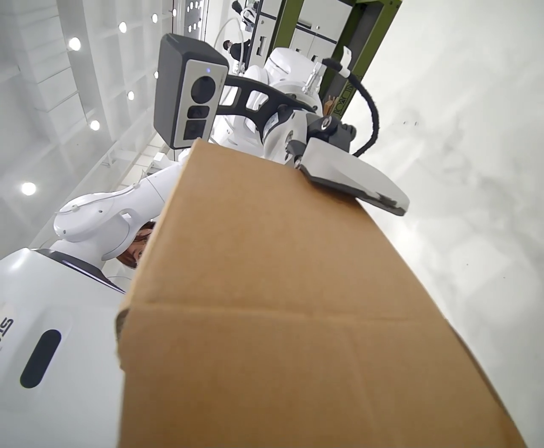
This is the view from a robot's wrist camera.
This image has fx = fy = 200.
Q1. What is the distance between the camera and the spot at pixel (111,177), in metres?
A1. 4.176

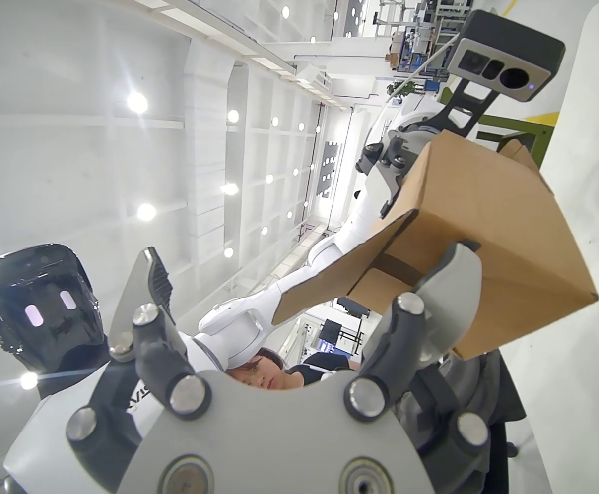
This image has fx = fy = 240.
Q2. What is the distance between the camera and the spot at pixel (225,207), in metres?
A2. 4.721

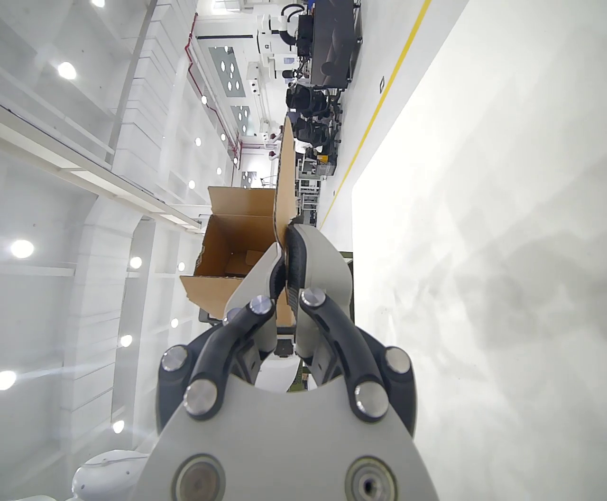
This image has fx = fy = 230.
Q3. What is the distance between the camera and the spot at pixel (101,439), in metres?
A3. 2.977

